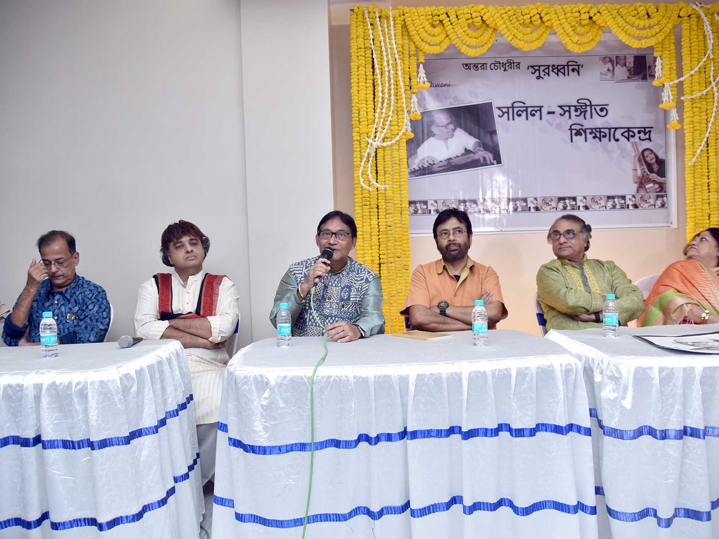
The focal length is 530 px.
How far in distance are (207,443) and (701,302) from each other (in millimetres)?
2819

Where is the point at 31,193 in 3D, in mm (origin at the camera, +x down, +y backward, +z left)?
(-537, -3733, 2329)

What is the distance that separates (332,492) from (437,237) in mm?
1774

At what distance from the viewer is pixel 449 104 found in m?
4.12

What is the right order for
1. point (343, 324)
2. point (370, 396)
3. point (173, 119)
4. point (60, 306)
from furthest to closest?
point (173, 119)
point (60, 306)
point (343, 324)
point (370, 396)

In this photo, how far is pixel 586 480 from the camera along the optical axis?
5.66 feet

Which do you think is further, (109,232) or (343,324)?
(109,232)

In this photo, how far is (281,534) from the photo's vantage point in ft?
5.55

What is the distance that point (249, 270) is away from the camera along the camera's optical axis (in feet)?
11.8

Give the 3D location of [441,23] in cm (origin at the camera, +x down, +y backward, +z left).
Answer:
(-171, -369, -57)

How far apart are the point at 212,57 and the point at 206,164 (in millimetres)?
745

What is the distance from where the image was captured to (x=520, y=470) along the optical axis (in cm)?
173

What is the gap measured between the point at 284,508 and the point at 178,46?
10.7 ft

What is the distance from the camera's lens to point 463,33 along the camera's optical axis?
3.67m

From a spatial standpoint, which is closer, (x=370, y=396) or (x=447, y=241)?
(x=370, y=396)

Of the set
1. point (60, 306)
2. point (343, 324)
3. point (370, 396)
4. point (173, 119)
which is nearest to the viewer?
point (370, 396)

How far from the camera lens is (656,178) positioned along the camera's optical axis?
13.6 ft

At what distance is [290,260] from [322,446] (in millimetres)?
1943

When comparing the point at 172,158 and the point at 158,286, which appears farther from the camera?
the point at 172,158

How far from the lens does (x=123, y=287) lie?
3.74 m

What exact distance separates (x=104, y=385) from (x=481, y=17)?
3332 millimetres

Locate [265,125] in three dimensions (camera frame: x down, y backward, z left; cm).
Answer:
(-96, -352, 63)

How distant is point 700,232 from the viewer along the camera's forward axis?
11.2ft
